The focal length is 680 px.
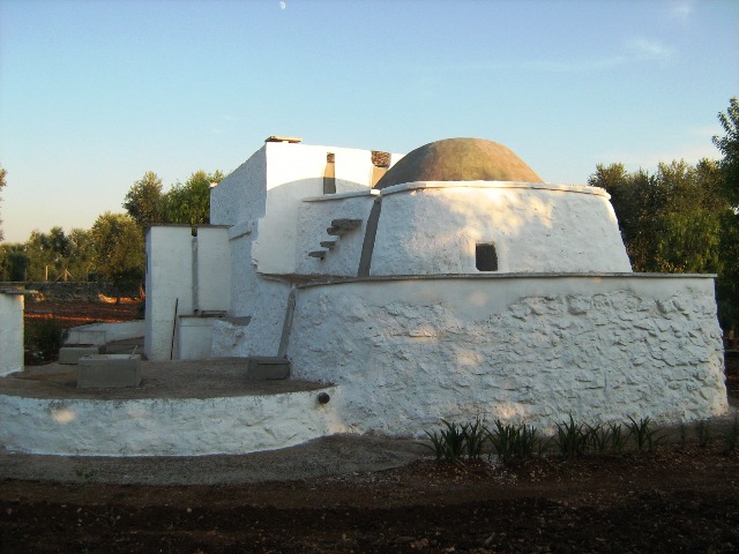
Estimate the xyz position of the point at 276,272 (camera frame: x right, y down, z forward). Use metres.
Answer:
(-1.95, -0.08, 14.32)

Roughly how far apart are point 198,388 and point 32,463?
7.18 ft

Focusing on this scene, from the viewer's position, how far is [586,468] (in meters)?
7.70

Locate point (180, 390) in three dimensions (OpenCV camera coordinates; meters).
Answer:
(-2.44, 1.47, 8.84)

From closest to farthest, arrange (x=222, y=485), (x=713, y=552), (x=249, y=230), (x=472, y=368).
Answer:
(x=713, y=552)
(x=222, y=485)
(x=472, y=368)
(x=249, y=230)

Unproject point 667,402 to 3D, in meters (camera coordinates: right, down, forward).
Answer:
(4.10, 1.72, 9.40)

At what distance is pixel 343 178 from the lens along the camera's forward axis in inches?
592

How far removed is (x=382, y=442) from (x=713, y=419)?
4914mm

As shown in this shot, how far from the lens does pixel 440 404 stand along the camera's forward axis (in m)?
8.60

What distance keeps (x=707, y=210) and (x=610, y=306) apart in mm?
16414

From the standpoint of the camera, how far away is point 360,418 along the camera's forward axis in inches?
345

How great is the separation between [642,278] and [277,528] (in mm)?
6097

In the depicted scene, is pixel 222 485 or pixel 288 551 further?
pixel 222 485

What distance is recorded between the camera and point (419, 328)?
8.70 metres

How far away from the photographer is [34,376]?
10195mm

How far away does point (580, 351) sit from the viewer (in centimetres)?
892

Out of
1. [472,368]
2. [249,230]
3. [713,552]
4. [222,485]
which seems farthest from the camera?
[249,230]

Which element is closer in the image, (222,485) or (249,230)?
(222,485)

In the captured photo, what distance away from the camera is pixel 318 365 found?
9.28 m

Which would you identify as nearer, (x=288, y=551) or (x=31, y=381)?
(x=288, y=551)

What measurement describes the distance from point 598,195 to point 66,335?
42.8 feet

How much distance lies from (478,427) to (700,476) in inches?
99.2

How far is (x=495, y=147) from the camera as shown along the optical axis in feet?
41.6
